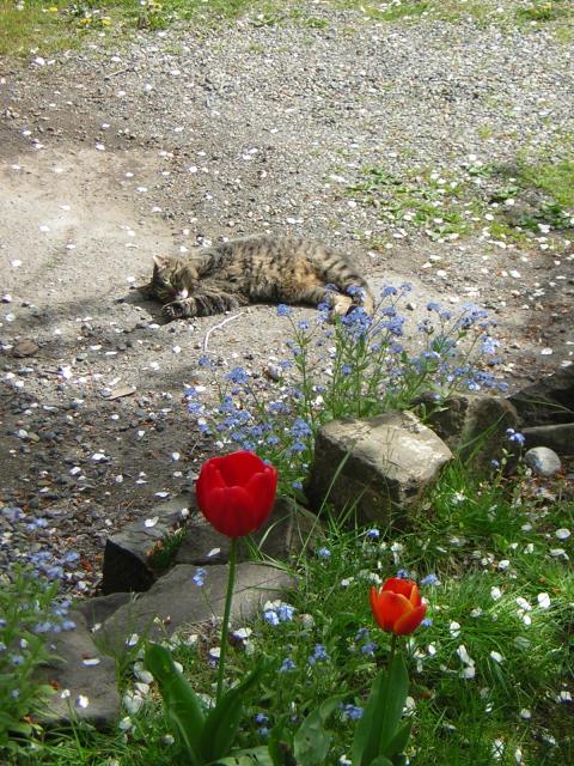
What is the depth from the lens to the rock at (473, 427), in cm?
246.0
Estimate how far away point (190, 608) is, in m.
1.86
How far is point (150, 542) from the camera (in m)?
2.15
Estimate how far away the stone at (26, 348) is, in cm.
261.1
